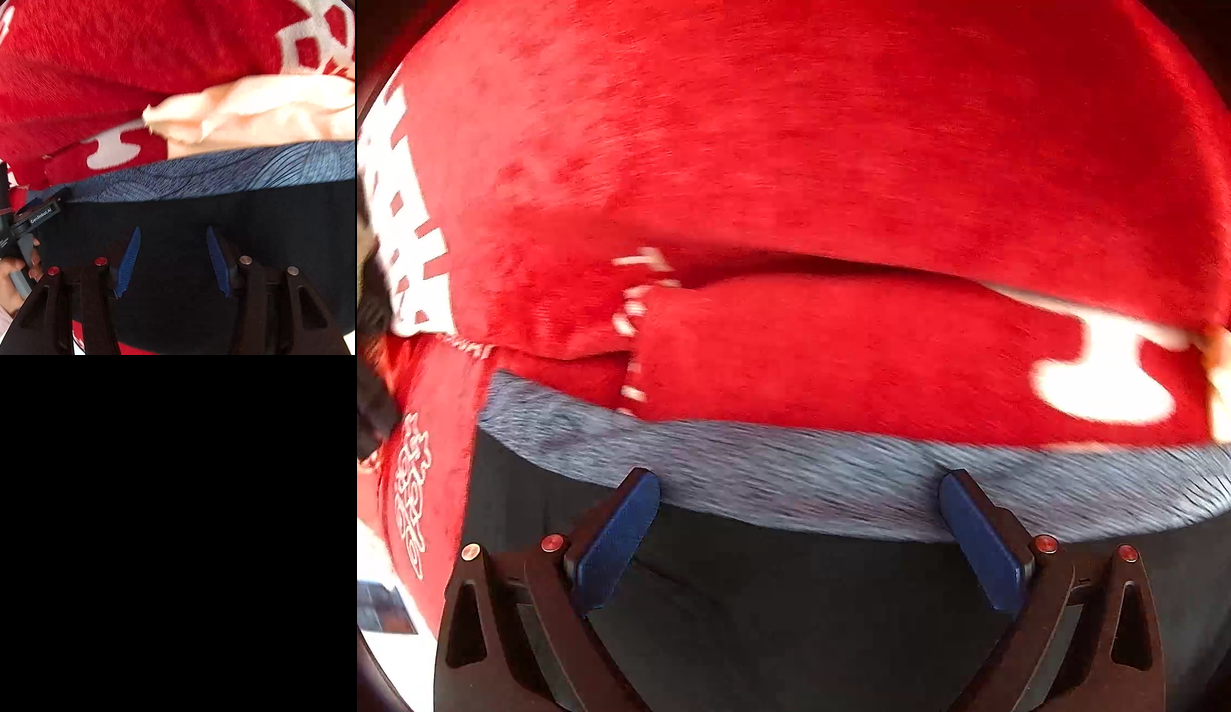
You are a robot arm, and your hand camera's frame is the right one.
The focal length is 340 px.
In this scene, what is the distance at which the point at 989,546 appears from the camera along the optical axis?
2.62 inches

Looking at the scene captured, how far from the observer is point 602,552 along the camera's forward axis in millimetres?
64

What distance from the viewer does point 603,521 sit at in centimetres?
7.1

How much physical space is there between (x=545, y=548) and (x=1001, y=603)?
112mm

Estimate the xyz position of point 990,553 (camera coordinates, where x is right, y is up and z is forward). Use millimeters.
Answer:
(49, -45, 65)

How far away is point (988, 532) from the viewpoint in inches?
2.69

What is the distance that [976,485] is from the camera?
3.29 inches

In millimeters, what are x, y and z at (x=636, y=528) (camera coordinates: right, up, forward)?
(-47, -46, 84)

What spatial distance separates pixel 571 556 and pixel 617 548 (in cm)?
1.7

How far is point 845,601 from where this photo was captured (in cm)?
8.5

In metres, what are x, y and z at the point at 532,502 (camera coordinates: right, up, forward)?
(-0.114, -0.056, 0.105)

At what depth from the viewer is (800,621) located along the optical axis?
0.082m

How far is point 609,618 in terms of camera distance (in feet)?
0.258

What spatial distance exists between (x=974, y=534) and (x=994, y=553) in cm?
1.0

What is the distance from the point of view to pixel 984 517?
0.072 m

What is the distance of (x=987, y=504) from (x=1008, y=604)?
0.029 metres
